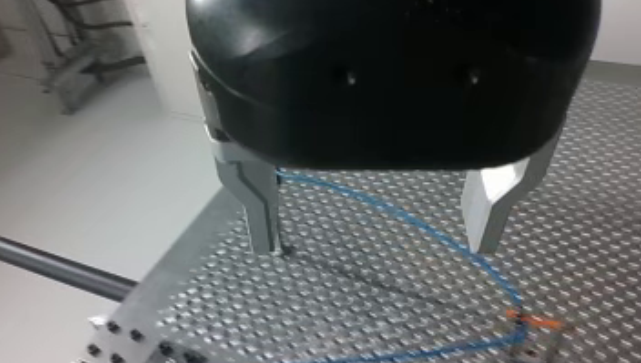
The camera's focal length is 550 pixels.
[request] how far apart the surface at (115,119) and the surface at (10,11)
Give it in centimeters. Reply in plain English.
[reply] The estimated distance from the surface at (10,11) to the surface at (115,119) is 92.7 cm.
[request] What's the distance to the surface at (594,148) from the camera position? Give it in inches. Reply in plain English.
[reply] Looking through the camera, the surface at (594,148) is about 28.2 in away.
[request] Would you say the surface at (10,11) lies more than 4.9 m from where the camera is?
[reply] nope
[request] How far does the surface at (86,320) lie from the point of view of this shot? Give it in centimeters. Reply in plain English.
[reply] The depth of the surface at (86,320) is 149.4 cm.
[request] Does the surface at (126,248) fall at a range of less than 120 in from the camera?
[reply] yep
